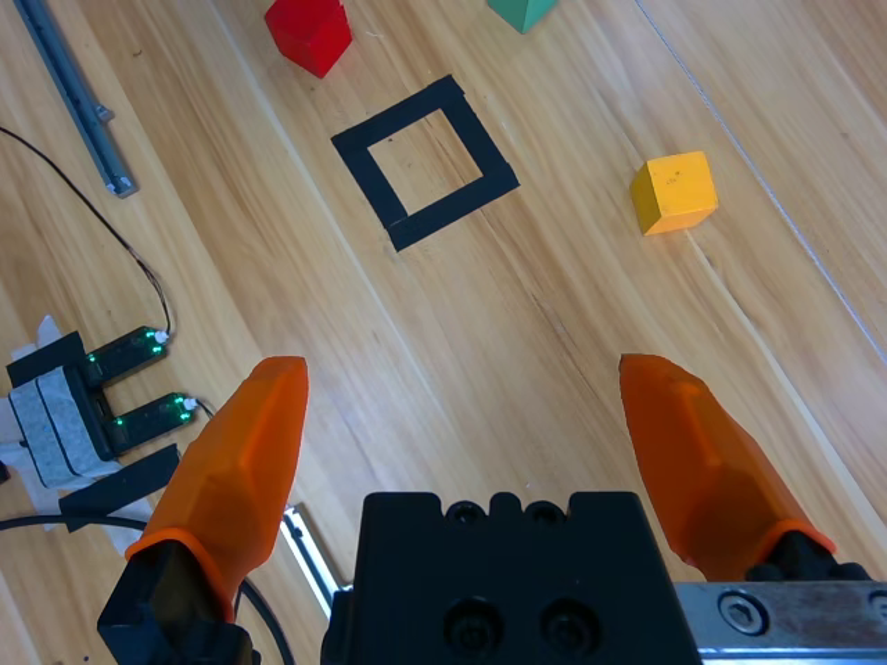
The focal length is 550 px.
Would the test x < width / 2 evaluate to true for the yellow cube at x=674, y=191?
No.
If the yellow cube at x=674, y=191 were nudged slightly leftward in the image, would it get farther sideways from the black tape square at x=423, y=160?
No.
